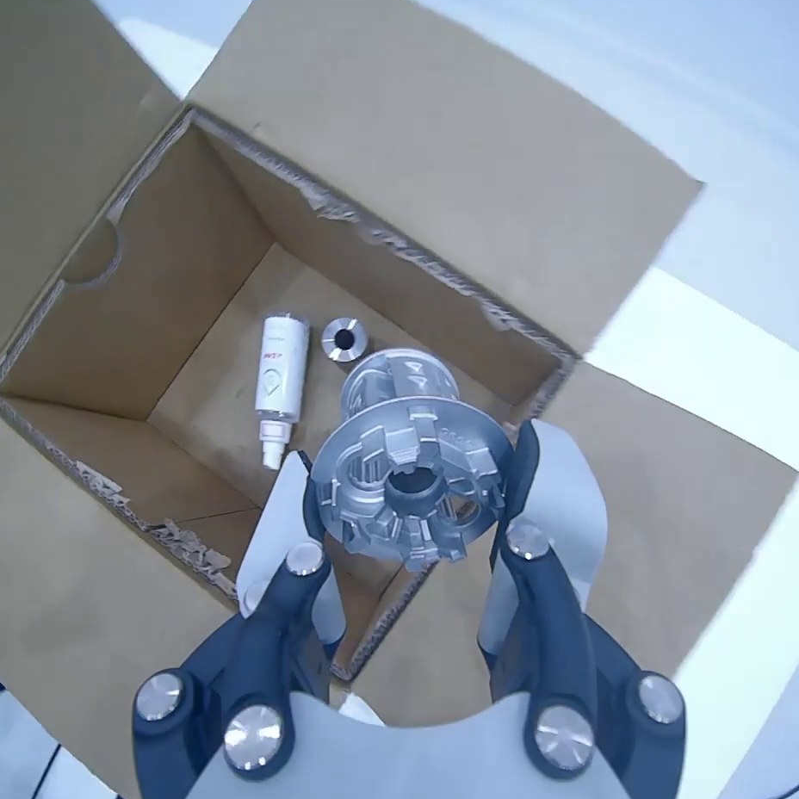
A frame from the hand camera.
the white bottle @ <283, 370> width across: 4.0 cm
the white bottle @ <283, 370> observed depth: 37.0 cm
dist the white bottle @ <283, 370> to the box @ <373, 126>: 20.1 cm
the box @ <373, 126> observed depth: 26.5 cm
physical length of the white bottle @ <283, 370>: 13.8 cm
